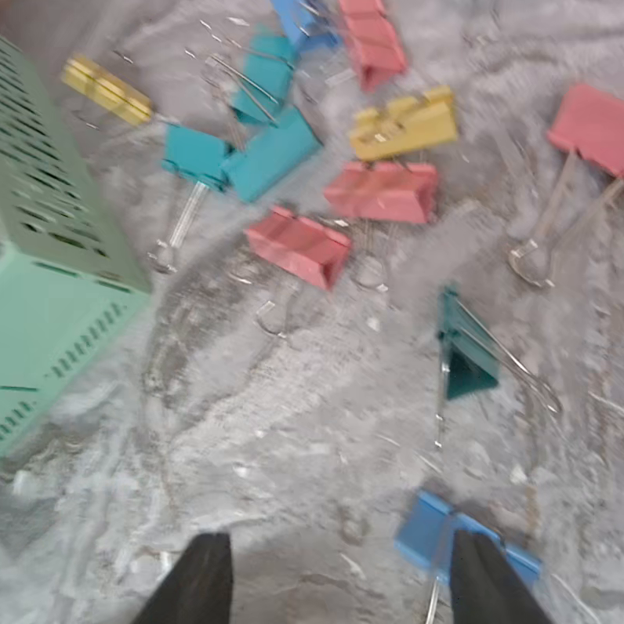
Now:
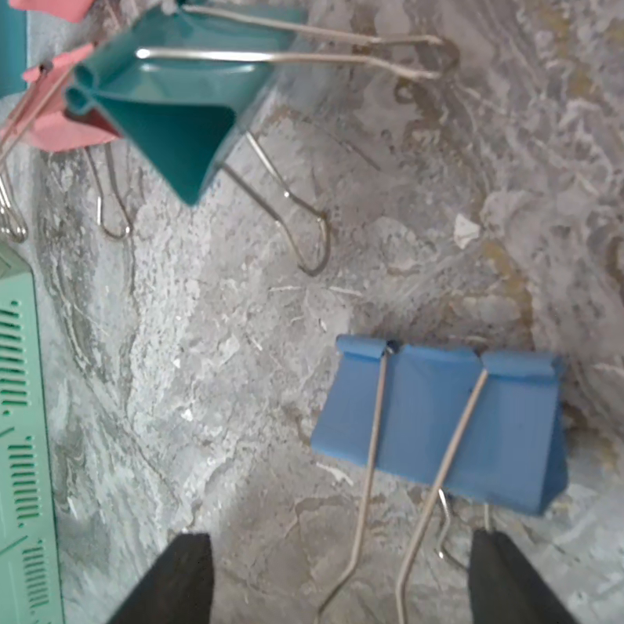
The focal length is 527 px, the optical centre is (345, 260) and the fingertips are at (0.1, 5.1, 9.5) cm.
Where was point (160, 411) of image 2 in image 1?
[213, 456]
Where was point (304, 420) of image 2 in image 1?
[350, 522]
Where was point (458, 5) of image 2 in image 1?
[564, 382]
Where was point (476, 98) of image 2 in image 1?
[553, 423]
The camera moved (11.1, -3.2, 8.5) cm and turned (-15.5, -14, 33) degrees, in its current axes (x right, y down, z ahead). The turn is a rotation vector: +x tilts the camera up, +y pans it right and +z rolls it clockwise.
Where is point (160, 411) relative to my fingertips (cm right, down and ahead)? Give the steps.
Same point in image 1: (213, 456)
Lens distortion: small
Corrected for the turn = (213, 456) rotated by (15.5, 14, -33) degrees = (422, 312)
Disparity in x = 422 − 160 = 262 px
Pixels from centre = 422 − 345 = 77 px
Depth = (focal length × move right − pixels from centre × move ahead) ÷ disparity = (527 × 11.1 − 77 × 8.5) ÷ 262 = (5849.7 − 654.5) ÷ 262 = 5195.2 ÷ 262 = 19.8 cm
Right of the camera ≈ -6.9 cm
Down from the camera ≈ 5.3 cm
From the fingertips = (right, down, depth) − fingertips = (-6.9, 5.3, 19.8) − (0.1, 5.1, 9.5) = (-7.0, 0.2, 10.3) cm
Between the fingers? no
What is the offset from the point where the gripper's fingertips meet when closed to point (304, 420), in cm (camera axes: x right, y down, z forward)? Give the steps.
Same point in image 1: (350, 522)
Lens distortion: small
Corrected for the turn = (350, 522) rotated by (15.5, 14, -33) degrees = (571, 300)
Disparity in x = 571 − 304 = 267 px
Pixels from centre = 571 − 345 = 226 px
Depth = (focal length × move right − pixels from centre × move ahead) ÷ disparity = (527 × 11.1 − 226 × 8.5) ÷ 267 = (5849.7 − 1921) ÷ 267 = 3928.7 ÷ 267 = 14.7 cm
Right of the camera ≈ -1.1 cm
Down from the camera ≈ 4.2 cm
From the fingertips = (right, down, depth) − fingertips = (-1.1, 4.2, 14.7) − (0.1, 5.1, 9.5) = (-1.2, -0.9, 5.2) cm
Between the fingers? no
